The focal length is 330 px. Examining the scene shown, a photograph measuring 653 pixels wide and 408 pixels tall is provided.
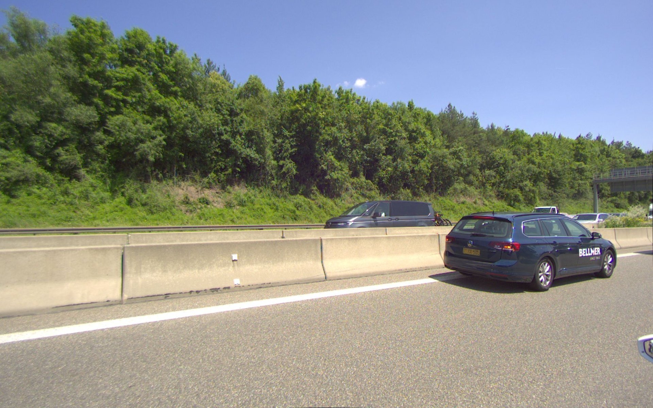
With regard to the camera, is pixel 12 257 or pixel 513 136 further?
pixel 513 136

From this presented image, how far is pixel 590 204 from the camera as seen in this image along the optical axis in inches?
2425

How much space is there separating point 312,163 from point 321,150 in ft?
14.3

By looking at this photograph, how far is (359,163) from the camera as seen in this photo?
147ft

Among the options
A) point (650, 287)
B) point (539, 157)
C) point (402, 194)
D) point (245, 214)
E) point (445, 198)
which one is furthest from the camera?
point (539, 157)

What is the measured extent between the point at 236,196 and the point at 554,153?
2768 inches

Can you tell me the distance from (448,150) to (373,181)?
15.2 metres

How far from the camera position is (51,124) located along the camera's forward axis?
2675 cm

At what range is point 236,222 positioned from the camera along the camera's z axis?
25.5m

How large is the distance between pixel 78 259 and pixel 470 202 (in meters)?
55.0

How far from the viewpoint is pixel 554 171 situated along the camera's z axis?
2633 inches

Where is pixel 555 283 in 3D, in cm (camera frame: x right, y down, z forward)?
(463, 150, 683)

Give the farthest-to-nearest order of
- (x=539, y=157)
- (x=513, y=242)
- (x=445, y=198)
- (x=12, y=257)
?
(x=539, y=157)
(x=445, y=198)
(x=513, y=242)
(x=12, y=257)

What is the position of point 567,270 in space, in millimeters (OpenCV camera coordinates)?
(4908, 1265, 6883)

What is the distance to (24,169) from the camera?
25.5 meters

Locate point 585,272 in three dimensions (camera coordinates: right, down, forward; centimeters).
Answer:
(613, 151, 801)

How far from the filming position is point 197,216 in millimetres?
29531

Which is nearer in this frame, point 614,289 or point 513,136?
point 614,289

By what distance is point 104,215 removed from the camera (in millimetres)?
25338

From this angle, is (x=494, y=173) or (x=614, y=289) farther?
(x=494, y=173)

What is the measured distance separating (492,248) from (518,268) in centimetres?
54

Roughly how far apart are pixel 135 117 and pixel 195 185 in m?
7.79

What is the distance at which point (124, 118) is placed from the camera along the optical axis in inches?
1083
